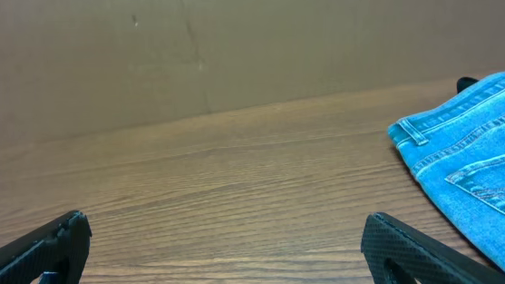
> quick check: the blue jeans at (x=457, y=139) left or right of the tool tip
right
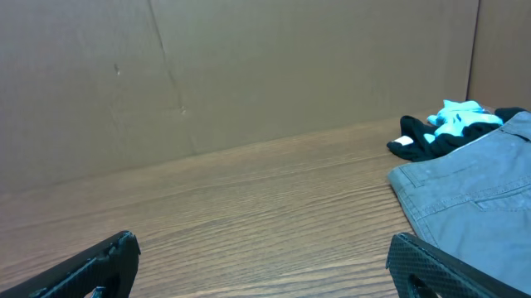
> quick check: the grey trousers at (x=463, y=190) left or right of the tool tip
right
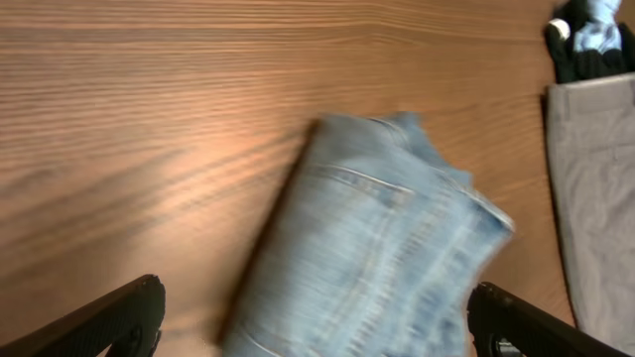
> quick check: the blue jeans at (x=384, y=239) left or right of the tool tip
right
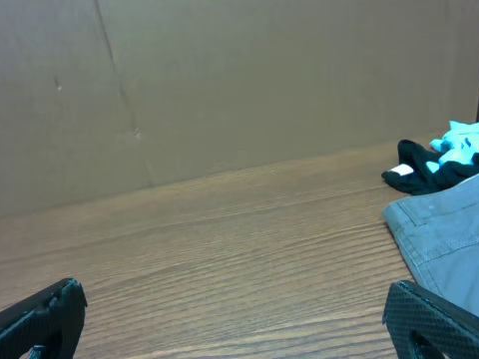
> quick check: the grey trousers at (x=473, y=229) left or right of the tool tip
right
